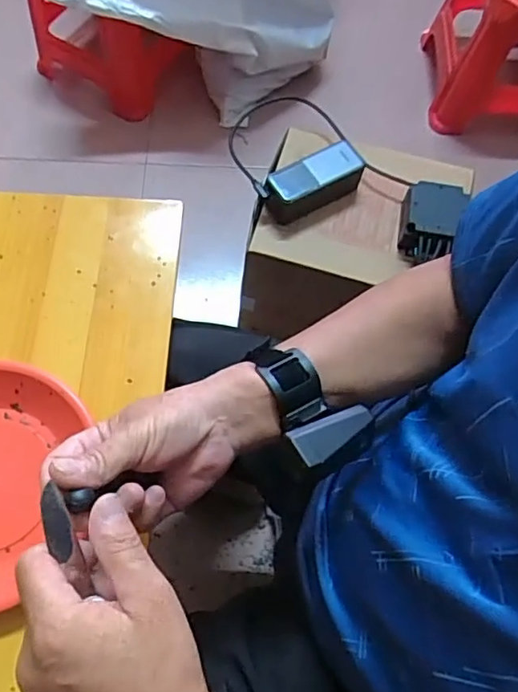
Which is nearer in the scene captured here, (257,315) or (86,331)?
(86,331)

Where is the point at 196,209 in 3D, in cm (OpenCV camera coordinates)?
(-13.0, -27.4, 112.0)

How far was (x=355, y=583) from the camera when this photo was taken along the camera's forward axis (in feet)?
1.30

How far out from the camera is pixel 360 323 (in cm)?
41.8

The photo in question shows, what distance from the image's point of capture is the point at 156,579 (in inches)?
11.11

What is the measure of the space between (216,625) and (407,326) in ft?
1.05

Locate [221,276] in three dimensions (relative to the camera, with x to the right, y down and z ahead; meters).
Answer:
(-0.078, -0.137, 1.099)

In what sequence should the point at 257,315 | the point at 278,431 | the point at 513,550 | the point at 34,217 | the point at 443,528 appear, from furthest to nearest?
the point at 257,315 > the point at 34,217 > the point at 278,431 > the point at 443,528 > the point at 513,550

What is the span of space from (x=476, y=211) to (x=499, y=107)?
851 millimetres

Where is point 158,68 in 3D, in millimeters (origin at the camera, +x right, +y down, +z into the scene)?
(-198, -534, 1067)

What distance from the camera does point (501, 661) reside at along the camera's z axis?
25.3 cm

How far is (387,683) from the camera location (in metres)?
0.35

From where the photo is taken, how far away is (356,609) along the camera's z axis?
1.279 feet

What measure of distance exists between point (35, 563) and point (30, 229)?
0.36 meters

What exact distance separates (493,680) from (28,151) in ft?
3.85

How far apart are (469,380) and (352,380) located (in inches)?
3.95

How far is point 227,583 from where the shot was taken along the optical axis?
89.0 centimetres

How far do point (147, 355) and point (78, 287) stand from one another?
95 millimetres

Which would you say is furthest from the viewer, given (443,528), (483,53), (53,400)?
(483,53)

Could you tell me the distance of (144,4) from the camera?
947 mm

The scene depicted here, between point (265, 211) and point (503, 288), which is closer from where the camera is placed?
point (503, 288)

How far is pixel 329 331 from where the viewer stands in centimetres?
41.9

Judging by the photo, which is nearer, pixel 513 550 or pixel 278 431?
pixel 513 550
